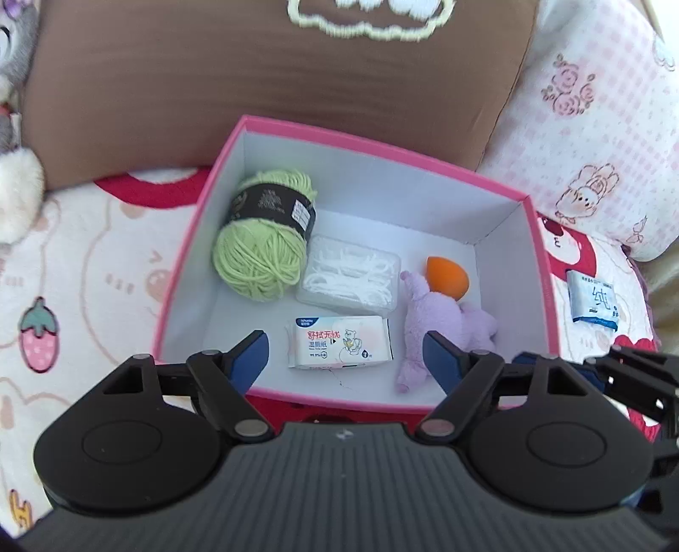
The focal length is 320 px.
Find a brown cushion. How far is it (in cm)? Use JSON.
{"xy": [276, 81], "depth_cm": 25.3}
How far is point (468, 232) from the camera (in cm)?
34.2
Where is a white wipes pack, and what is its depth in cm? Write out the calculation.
Location: (340, 342)
Edge pixels: (290, 343), (390, 341)
Apparent span = sqrt((390 - 290)^2 + (343 - 341)^2) = 100 px
Actual span ≈ 8.7 cm
Depth = focal length * actual span / apparent span = 320 * 8.7 / 100 = 27.8 cm
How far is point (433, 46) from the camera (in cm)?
23.8
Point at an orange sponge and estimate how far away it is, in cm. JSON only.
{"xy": [446, 278], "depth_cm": 30.2}
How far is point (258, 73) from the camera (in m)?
0.245
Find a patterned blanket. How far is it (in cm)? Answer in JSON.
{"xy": [85, 272], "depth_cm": 24.6}
